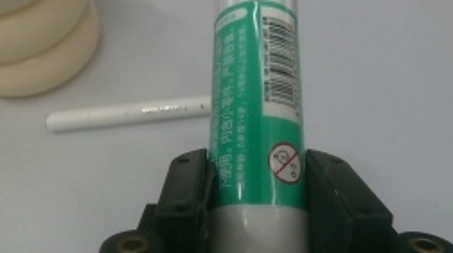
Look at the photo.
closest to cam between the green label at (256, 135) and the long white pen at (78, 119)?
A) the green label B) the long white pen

A) the green label

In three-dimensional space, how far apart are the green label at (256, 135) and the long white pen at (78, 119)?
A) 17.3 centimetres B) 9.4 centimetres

A) 17.3 centimetres

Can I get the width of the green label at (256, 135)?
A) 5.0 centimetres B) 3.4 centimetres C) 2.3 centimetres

C) 2.3 centimetres

